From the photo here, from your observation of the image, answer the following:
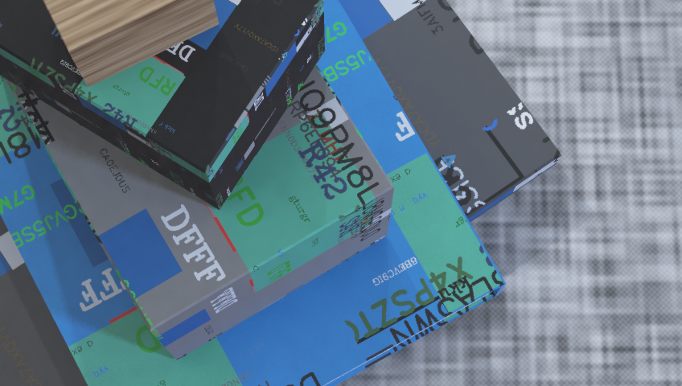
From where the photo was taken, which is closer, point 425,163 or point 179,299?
point 179,299

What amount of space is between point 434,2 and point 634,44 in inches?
3.47

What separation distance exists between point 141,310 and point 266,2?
108 mm

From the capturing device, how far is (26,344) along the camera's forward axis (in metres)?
0.56

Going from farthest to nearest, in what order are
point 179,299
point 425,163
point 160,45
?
point 425,163 → point 179,299 → point 160,45

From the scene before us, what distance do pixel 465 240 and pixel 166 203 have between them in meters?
0.13

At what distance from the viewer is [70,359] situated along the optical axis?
0.56m

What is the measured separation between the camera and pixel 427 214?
55.2cm

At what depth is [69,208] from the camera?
0.55m

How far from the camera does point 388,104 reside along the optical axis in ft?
1.84

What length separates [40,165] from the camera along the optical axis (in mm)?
556

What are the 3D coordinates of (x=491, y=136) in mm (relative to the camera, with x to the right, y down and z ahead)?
(62, -23, 585)

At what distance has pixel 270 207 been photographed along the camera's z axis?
0.47 meters

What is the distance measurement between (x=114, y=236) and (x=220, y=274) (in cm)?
3.7

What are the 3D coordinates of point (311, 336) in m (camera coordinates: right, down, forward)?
(-0.011, 0.054, 0.540)

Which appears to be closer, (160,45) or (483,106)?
(160,45)

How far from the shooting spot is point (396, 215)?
0.55m

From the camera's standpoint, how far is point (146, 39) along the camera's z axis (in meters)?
0.42

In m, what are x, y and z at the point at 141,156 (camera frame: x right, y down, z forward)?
(-0.065, -0.012, 0.463)

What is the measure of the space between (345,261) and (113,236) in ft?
0.36

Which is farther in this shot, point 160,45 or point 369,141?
point 369,141

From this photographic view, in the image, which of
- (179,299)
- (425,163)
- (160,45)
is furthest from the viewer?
(425,163)

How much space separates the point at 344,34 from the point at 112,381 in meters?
0.16
